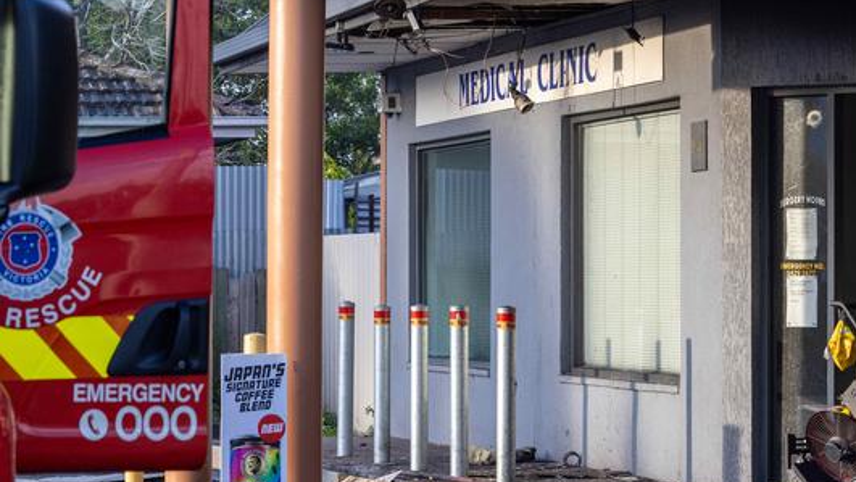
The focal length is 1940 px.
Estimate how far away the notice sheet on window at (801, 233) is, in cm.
1363.3
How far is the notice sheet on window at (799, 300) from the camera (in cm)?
1361.7
